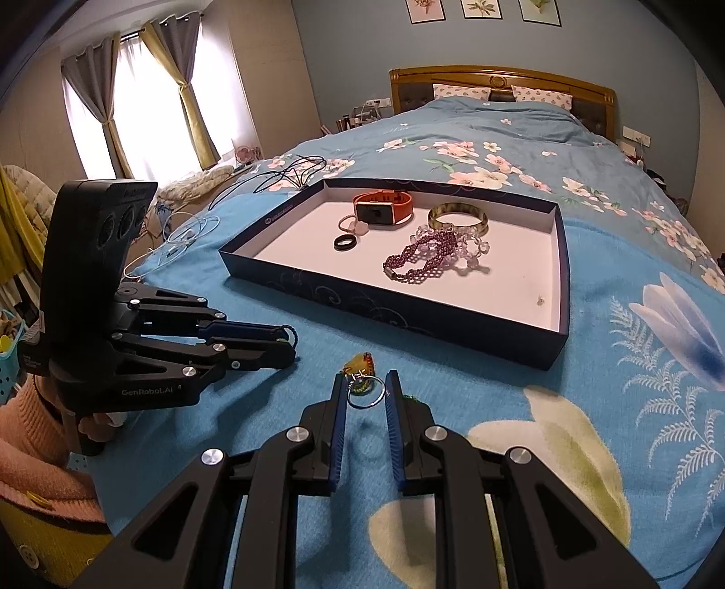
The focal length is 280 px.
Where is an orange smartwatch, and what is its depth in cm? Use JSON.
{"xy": [381, 207], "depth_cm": 26.9}
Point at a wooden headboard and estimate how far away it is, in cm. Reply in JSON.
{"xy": [411, 84], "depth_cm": 166.5}
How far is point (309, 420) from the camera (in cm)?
8.9
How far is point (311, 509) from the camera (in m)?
0.110
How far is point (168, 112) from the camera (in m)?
1.462
